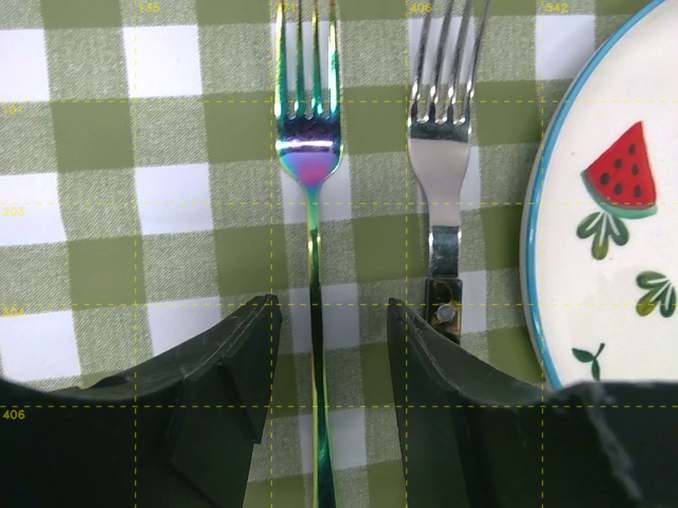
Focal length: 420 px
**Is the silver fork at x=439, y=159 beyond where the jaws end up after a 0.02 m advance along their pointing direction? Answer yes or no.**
yes

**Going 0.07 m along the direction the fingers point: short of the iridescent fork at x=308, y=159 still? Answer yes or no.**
no

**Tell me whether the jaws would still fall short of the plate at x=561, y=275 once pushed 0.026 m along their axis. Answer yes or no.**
no

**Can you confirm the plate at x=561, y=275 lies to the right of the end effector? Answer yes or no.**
yes

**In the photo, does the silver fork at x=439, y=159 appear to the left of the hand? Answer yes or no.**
no

